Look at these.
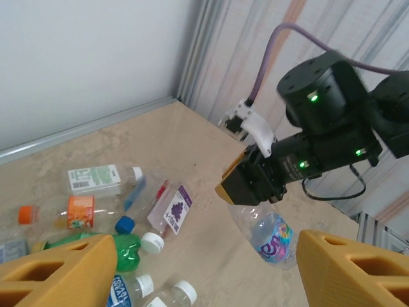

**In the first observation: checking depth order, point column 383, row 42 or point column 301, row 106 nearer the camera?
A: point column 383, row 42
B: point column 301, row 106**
B

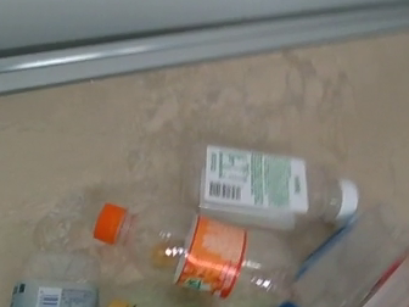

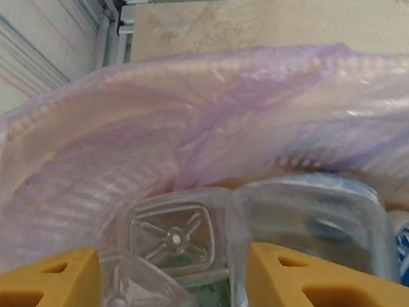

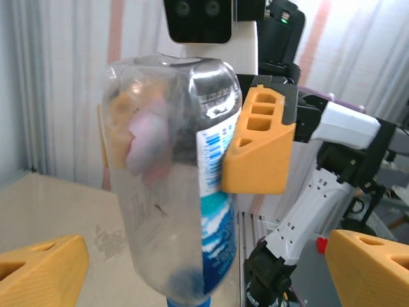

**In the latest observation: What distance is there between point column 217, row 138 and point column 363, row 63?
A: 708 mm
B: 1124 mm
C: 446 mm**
A

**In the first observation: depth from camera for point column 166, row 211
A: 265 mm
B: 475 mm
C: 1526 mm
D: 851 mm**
B

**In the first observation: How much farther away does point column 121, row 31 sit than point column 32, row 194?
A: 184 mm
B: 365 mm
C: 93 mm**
A

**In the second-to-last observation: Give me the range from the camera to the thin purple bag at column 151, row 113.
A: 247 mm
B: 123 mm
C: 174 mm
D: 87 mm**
B

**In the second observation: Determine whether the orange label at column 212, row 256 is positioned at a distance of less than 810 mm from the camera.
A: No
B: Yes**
B

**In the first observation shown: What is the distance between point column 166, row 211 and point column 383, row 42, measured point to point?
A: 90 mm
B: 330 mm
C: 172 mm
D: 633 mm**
D

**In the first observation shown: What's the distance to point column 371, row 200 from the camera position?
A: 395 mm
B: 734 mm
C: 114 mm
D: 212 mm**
B

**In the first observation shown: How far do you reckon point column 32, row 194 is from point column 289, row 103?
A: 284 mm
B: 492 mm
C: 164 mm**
B

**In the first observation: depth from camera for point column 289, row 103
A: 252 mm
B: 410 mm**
A

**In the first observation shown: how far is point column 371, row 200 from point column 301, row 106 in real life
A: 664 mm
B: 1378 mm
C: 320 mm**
A

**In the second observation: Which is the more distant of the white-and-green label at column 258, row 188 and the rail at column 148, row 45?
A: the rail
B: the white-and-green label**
A

